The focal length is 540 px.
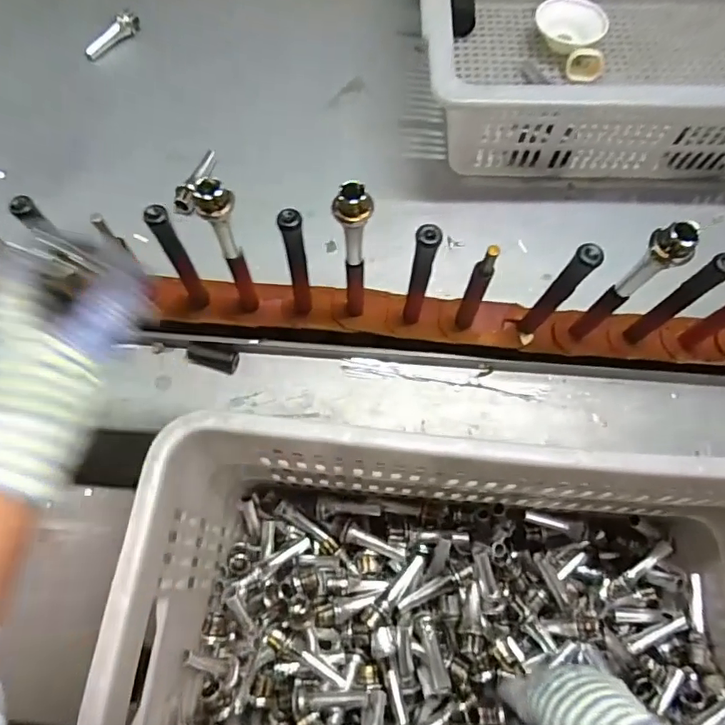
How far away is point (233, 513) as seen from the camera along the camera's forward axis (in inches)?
22.74

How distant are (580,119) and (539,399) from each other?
28.7 cm

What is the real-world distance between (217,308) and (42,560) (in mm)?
390

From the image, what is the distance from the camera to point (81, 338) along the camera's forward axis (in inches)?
11.03

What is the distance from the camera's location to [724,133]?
0.57 metres

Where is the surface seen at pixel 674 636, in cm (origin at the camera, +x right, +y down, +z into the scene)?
(31.4, 27.6, 55.6)

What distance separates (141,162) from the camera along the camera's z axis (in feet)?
2.10

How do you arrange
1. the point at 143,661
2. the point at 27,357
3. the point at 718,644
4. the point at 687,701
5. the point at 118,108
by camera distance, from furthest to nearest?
the point at 118,108, the point at 718,644, the point at 687,701, the point at 143,661, the point at 27,357

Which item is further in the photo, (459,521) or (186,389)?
(459,521)

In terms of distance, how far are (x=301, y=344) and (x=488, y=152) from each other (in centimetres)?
29.9

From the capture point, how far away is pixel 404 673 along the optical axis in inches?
20.61

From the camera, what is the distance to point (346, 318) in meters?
0.52

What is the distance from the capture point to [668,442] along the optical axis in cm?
51.3

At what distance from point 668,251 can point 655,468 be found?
0.16 metres

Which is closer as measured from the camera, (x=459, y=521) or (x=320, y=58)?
(x=459, y=521)

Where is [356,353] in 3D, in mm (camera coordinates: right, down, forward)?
(-6, -9, 537)

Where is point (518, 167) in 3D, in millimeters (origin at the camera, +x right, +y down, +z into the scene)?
(177, -221, 613)

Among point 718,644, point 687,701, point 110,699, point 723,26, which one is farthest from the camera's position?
point 723,26

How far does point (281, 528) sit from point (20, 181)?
495 millimetres

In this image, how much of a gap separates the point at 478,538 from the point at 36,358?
473 millimetres

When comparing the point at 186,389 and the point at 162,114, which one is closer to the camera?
the point at 186,389

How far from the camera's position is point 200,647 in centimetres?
49.0

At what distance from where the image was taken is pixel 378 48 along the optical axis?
722 millimetres
